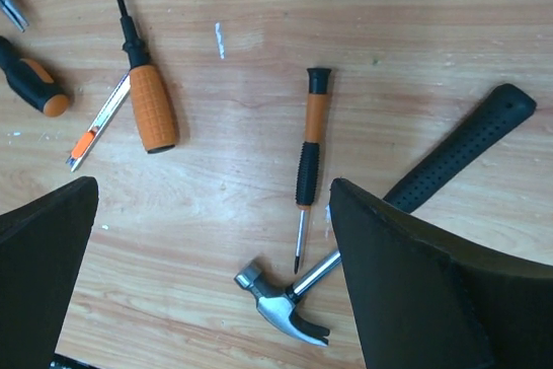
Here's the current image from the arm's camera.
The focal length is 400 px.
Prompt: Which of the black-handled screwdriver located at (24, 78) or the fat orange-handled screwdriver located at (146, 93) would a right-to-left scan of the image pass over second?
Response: The black-handled screwdriver.

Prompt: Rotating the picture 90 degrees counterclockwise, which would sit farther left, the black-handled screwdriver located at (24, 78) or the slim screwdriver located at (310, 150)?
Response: The black-handled screwdriver.

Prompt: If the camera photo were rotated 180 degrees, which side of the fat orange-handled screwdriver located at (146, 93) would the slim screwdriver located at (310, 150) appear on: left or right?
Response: Left.

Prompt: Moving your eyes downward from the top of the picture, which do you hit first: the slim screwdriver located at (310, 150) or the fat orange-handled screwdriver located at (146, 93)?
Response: The fat orange-handled screwdriver.

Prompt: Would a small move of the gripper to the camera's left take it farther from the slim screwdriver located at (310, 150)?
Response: Yes.

